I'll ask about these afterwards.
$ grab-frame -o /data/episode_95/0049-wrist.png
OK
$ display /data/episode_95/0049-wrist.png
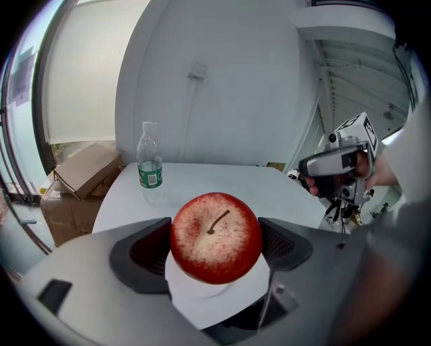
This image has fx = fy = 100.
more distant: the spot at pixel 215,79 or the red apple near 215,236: The spot at pixel 215,79.
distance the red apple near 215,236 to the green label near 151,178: 23.0 cm.
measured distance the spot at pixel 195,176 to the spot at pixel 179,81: 46.7 cm.
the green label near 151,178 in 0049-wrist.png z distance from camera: 23.2 cm.
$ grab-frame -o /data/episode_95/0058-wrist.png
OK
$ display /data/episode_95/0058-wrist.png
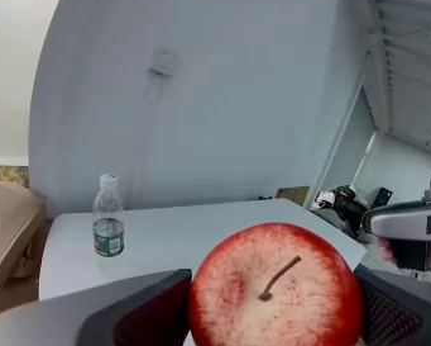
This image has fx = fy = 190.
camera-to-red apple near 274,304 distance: 5.7 cm.
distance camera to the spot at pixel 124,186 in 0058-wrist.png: 69.5 cm.
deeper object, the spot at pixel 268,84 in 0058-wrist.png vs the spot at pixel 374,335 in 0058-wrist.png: The spot at pixel 268,84 in 0058-wrist.png.
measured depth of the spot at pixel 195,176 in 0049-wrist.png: 46.0 cm.
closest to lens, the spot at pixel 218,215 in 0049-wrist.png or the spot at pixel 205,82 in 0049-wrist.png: The spot at pixel 218,215 in 0049-wrist.png.
